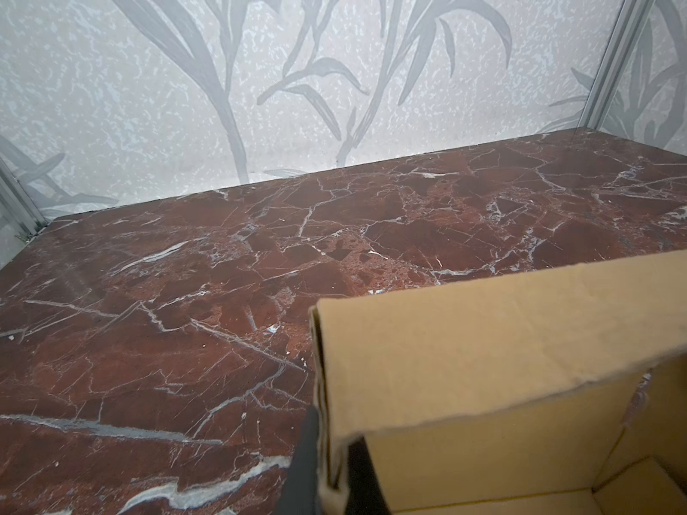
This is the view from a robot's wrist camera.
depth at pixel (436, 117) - 62.4 centimeters
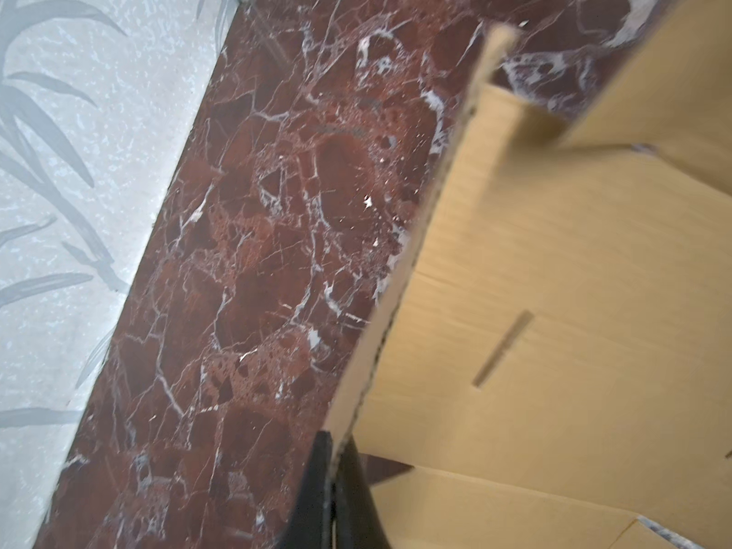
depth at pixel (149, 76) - 50.2 centimeters
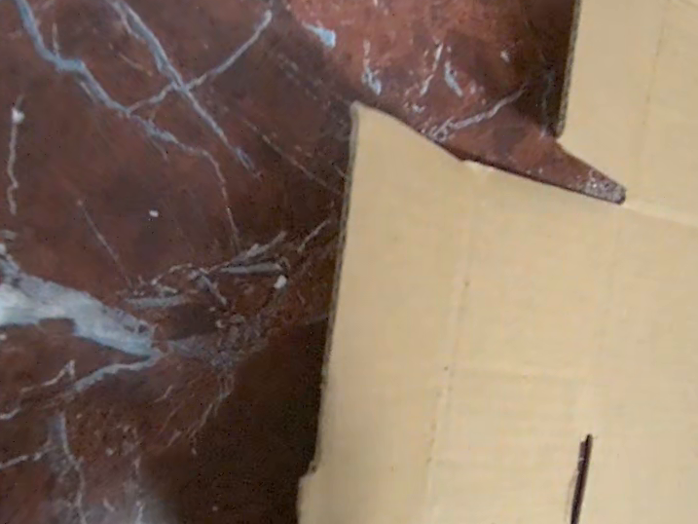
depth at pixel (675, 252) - 19.6 centimeters
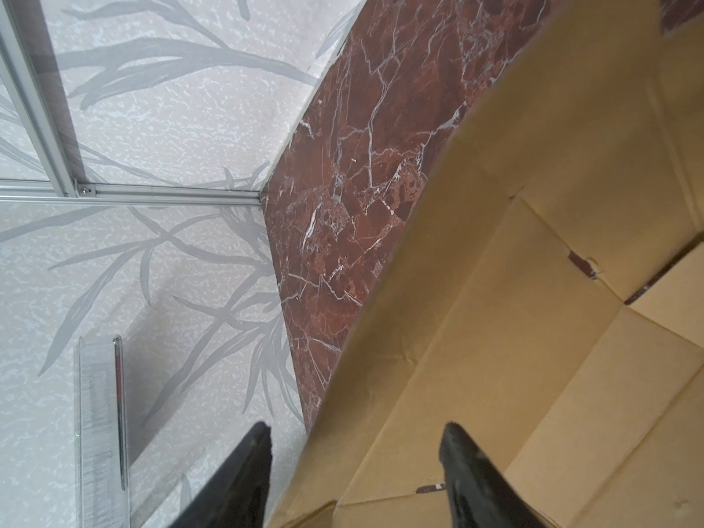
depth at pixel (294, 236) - 64.2 centimeters
